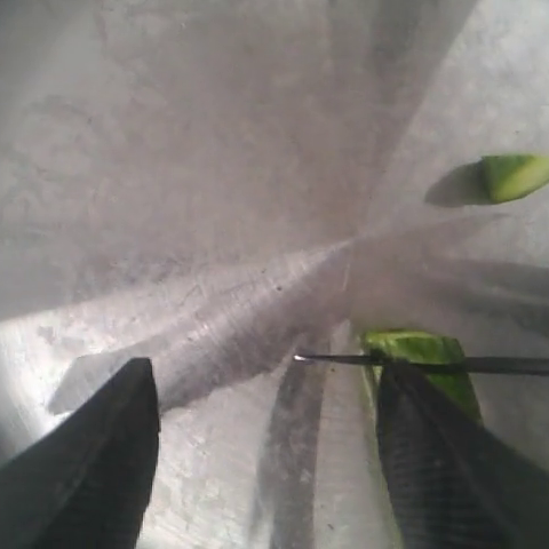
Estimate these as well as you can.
### Robot, how far forward along the approach axis is the vegetable at x=514, y=176 from your fingertips? Use cm.
6.1cm.

### The vegetable at x=514, y=176: lateral and vertical shift needed to align the TCP? Use cm.
Right: 7.2cm / up: 3.4cm.

